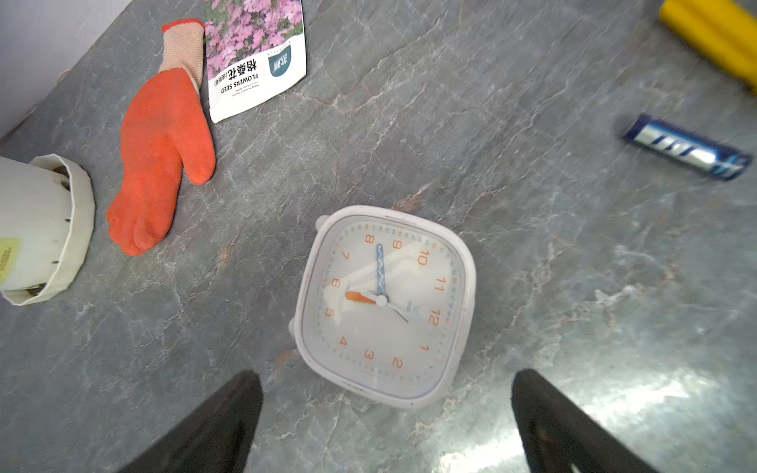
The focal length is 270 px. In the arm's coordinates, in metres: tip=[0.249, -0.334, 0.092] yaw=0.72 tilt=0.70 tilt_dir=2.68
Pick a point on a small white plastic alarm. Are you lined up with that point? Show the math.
Small white plastic alarm: at (379, 326)
Where the gripper would land if lowered vertically: (407, 353)
Gap right in the image ≈ -0.014 m
Gap up in the image ≈ 0.013 m
Image right, in the arm's axes = (cos(yaw), sin(yaw)) = (cos(0.72), sin(0.72)) = (0.752, 0.659)
Image up, in the arm's axes = (-sin(yaw), cos(yaw)) = (-0.659, 0.752)
Move = gap right × image right + gap up × image up = -0.014 × (0.752, 0.659) + 0.013 × (-0.659, 0.752) = (-0.019, 0.001) m
Goal = tip + move = (0.249, -0.334) + (-0.019, 0.001) = (0.230, -0.333) m
Distance to move = √((-0.019)² + 0.001²) = 0.019 m
Lined up (within 0.02 m)? 0.019 < 0.02, so yes
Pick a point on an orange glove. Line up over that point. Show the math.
Orange glove: at (164, 129)
Where the gripper would land if lowered vertically: (407, 353)
Gap right in the image ≈ -0.242 m
Gap up in the image ≈ 0.172 m
Image right, in the arm's axes = (cos(yaw), sin(yaw)) = (cos(0.72), sin(0.72)) = (0.752, 0.659)
Image up, in the arm's axes = (-sin(yaw), cos(yaw)) = (-0.659, 0.752)
Move = gap right × image right + gap up × image up = -0.242 × (0.752, 0.659) + 0.172 × (-0.659, 0.752) = (-0.295, -0.030) m
Goal = tip + move = (0.249, -0.334) + (-0.295, -0.030) = (-0.046, -0.364) m
Distance to move = √((-0.295)² + (-0.030)²) = 0.297 m
Lined up before moving (within 0.02 m)? 0.297 ≥ 0.02, so no
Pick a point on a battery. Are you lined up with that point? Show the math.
Battery: at (695, 150)
Where the gripper would land if lowered vertically: (407, 353)
Gap right in the image ≈ 0.139 m
Gap up in the image ≈ 0.092 m
Image right, in the arm's axes = (cos(yaw), sin(yaw)) = (cos(0.72), sin(0.72)) = (0.752, 0.659)
Image up, in the arm's axes = (-sin(yaw), cos(yaw)) = (-0.659, 0.752)
Move = gap right × image right + gap up × image up = 0.139 × (0.752, 0.659) + 0.092 × (-0.659, 0.752) = (0.044, 0.161) m
Goal = tip + move = (0.249, -0.334) + (0.044, 0.161) = (0.293, -0.173) m
Distance to move = √(0.044² + 0.161²) = 0.167 m
Lined up (within 0.02 m)? 0.167 ≥ 0.02, so no
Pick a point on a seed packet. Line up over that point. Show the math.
Seed packet: at (253, 30)
Where the gripper would land if lowered vertically: (407, 353)
Gap right in the image ≈ -0.148 m
Gap up in the image ≈ 0.252 m
Image right, in the arm's axes = (cos(yaw), sin(yaw)) = (cos(0.72), sin(0.72)) = (0.752, 0.659)
Image up, in the arm's axes = (-sin(yaw), cos(yaw)) = (-0.659, 0.752)
Move = gap right × image right + gap up × image up = -0.148 × (0.752, 0.659) + 0.252 × (-0.659, 0.752) = (-0.277, 0.092) m
Goal = tip + move = (0.249, -0.334) + (-0.277, 0.092) = (-0.028, -0.242) m
Distance to move = √((-0.277)² + 0.092²) = 0.292 m
Lined up before moving (within 0.02 m)? 0.292 ≥ 0.02, so no
